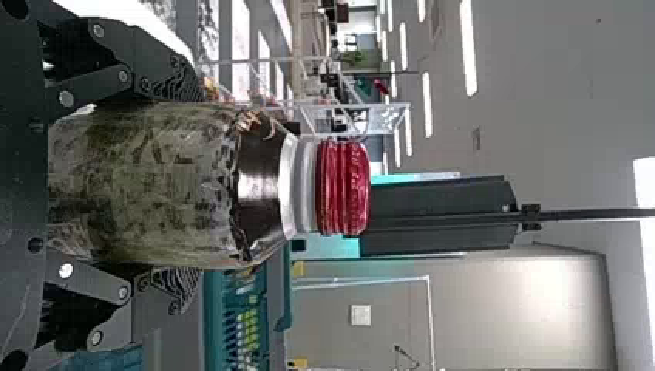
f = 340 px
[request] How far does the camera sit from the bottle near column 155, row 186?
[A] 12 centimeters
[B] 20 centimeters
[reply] [A] 12 centimeters
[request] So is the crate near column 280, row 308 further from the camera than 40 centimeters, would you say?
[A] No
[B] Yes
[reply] [B] Yes
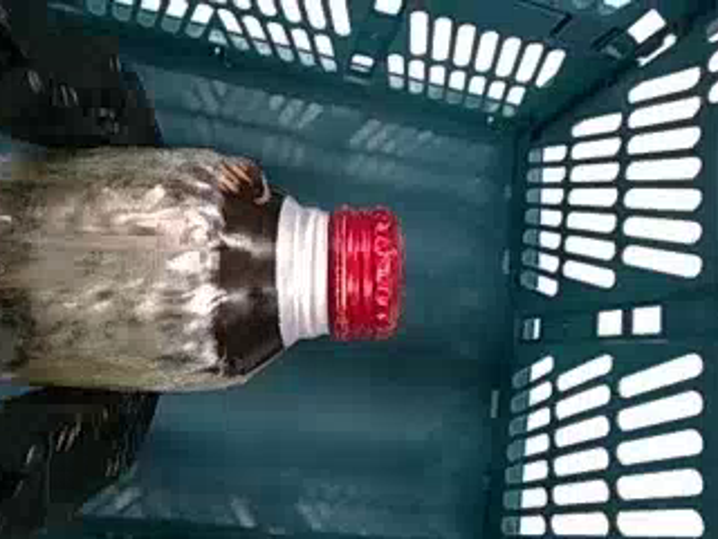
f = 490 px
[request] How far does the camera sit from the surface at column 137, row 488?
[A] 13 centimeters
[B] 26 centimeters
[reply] [B] 26 centimeters
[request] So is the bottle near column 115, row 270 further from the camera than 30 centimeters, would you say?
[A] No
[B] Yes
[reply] [A] No
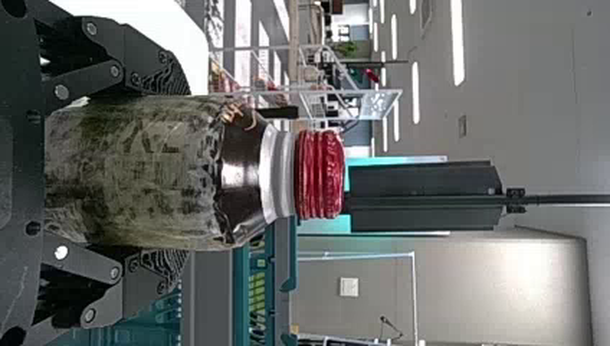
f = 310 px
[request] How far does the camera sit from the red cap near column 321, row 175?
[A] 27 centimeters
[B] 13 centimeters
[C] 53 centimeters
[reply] [B] 13 centimeters
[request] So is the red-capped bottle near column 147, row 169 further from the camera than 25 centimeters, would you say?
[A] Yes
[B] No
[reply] [B] No
